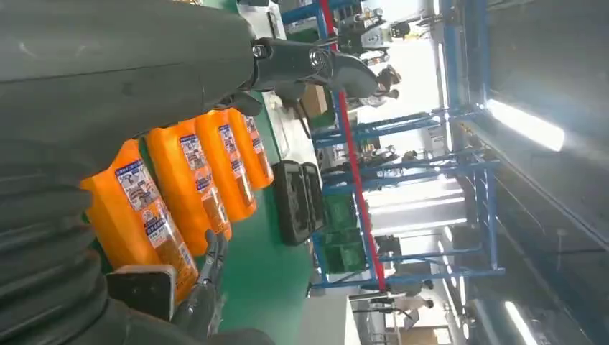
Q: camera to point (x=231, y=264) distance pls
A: Approximately 0.60 m.
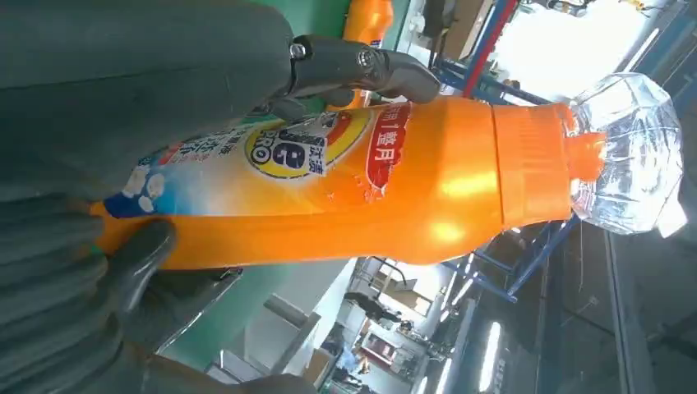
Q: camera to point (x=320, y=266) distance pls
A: Approximately 1.67 m.
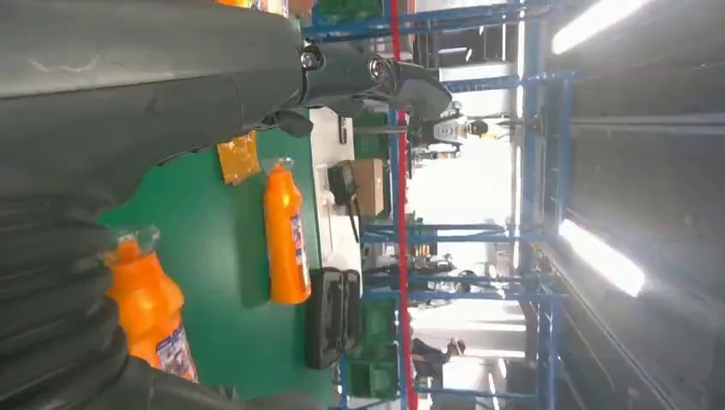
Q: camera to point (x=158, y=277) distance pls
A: Approximately 0.36 m.
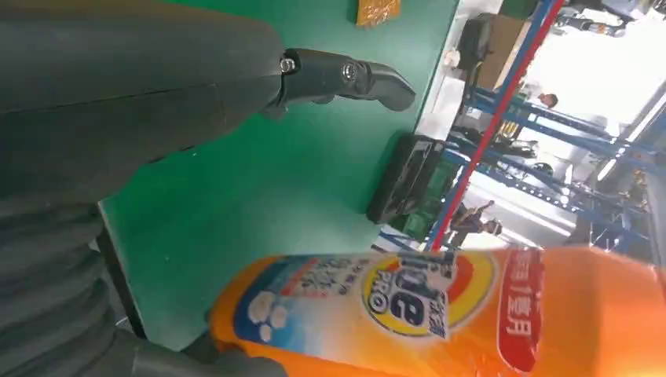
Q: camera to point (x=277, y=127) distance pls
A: Approximately 0.39 m.
